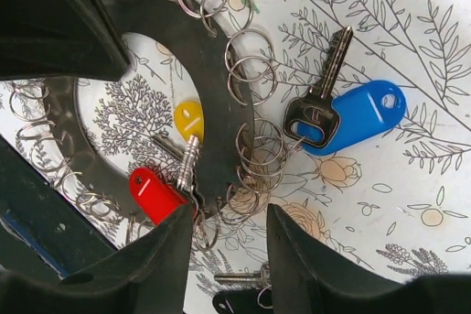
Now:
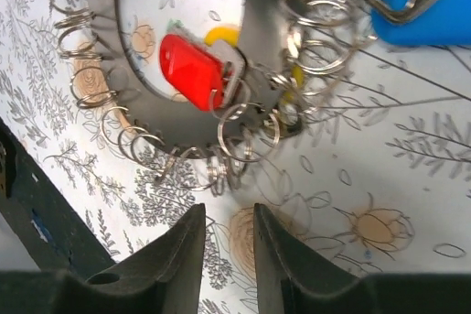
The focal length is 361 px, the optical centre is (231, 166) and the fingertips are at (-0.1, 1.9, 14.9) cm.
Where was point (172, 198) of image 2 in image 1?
[141, 131]
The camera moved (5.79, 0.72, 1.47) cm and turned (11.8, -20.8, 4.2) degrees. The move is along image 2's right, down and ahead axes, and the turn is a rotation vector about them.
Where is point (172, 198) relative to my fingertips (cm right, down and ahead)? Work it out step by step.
Same point in image 1: (141, 131)
Lens distortion: small
Without the rotation = (141, 131) rotated by (-11.8, 20.8, -4.2) degrees = (275, 208)
Disparity in x = 275 - 172 = 103 px
Pixels from centre = 275 - 231 = 44 px
Depth = (focal length × move right - pixels from centre × move ahead) / disparity = (361 × 5.79 - 44 × 1.47) / 103 = (2090.19 - 64.68) / 103 = 2025.51 / 103 = 19.7 cm
Right of the camera = (x - centre x) × depth / focal length = (172 - 231) × 19.7 / 361 = -3.2 cm
Down from the camera = (y - centre y) × depth / focal length = (198 - 166) × 19.7 / 361 = 1.7 cm
Offset = (right, down, depth) - fingertips = (-3.2, 1.7, 19.7) - (-0.1, 1.9, 14.9) = (-3.1, -0.2, 4.8) cm
Between the fingers? no
